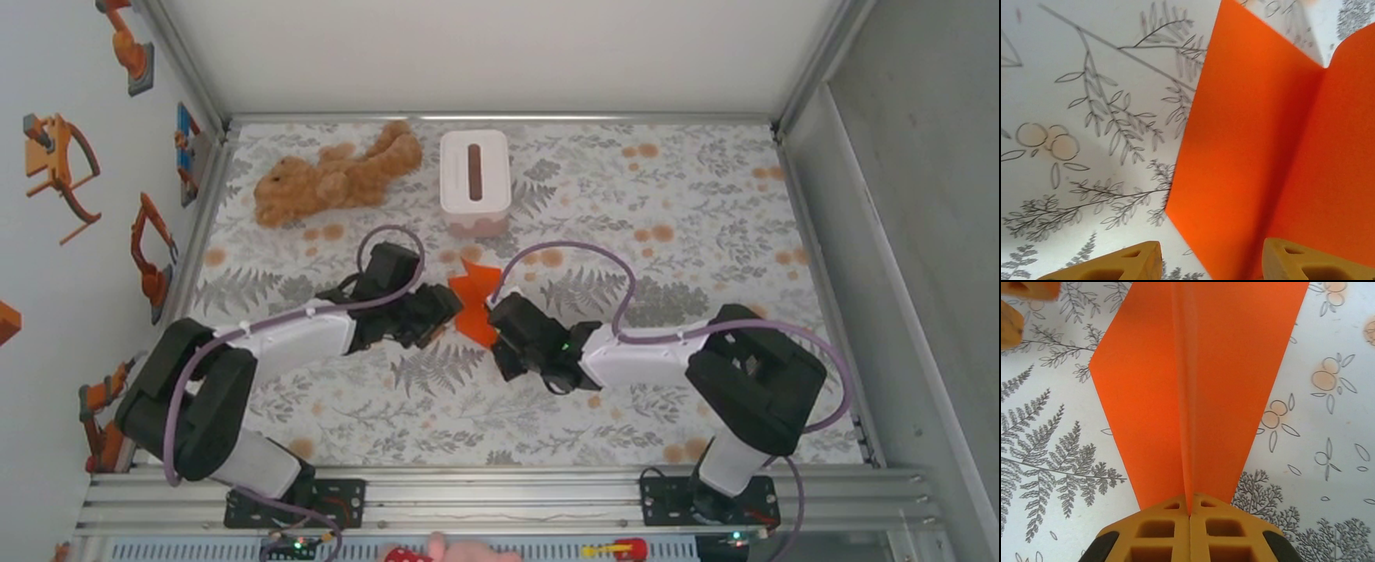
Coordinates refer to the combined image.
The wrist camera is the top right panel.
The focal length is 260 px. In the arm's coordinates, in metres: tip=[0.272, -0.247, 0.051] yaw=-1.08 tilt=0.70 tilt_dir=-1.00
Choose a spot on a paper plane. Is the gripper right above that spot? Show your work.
Paper plane: at (1281, 150)
Going straight down, the gripper lands at: (1157, 205)
Offset right in the picture: about 0.086 m
Offset up in the picture: about 0.008 m
Picture right, in the arm's axes = (cos(yaw), sin(yaw)) = (cos(-1.08), sin(-1.08)) = (0.471, -0.882)
Picture up, in the arm's axes = (-sin(yaw), cos(yaw)) = (0.882, 0.471)
Move = offset right * picture right + offset up * picture up = 0.086 * (0.471, -0.882) + 0.008 * (0.882, 0.471) = (0.048, -0.072) m
New position = tip + move = (0.272, -0.247) + (0.048, -0.072) = (0.320, -0.319) m
Length of the move = sqrt(0.048^2 + (-0.072)^2) = 0.087 m
Lined up (within 0.02 m)? 0.087 >= 0.02, so no
